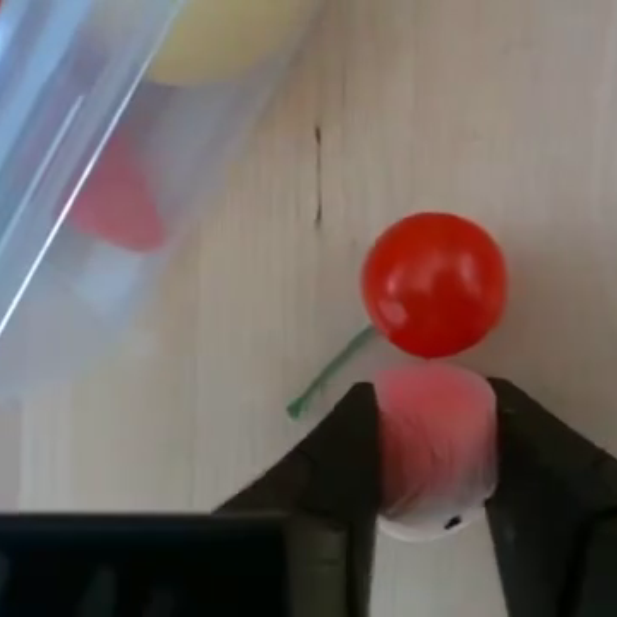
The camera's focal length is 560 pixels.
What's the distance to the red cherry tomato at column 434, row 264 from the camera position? approx. 3.4 inches
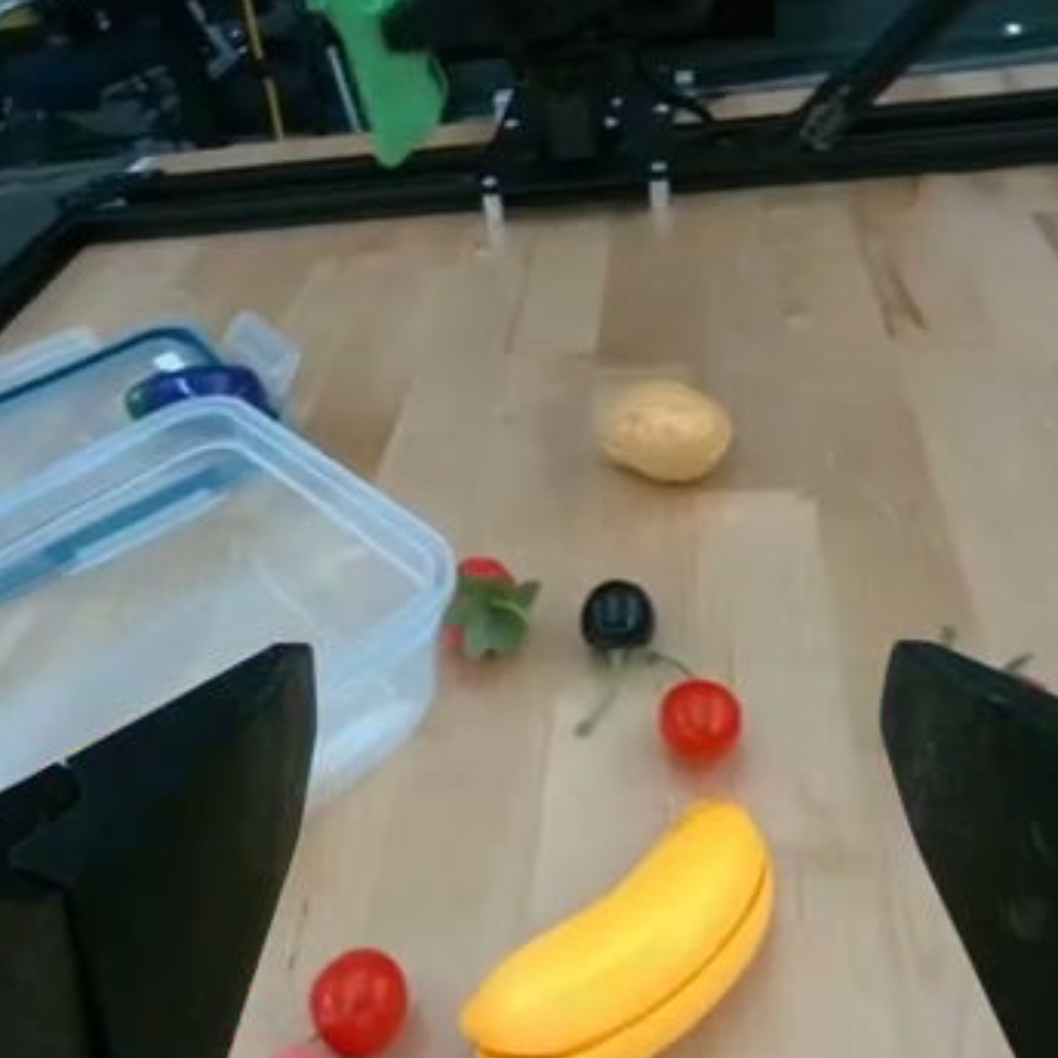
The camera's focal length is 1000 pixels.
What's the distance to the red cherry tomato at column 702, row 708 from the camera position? approx. 11.8 inches
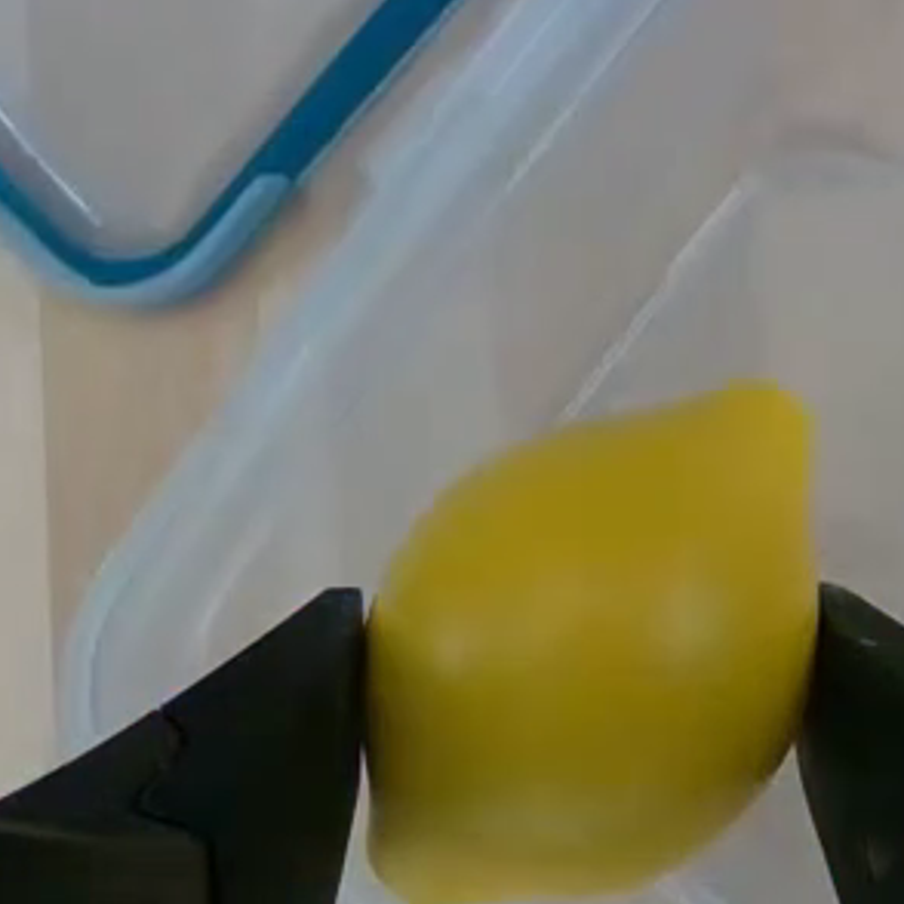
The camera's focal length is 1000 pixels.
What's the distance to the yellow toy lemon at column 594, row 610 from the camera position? approx. 3.2 inches
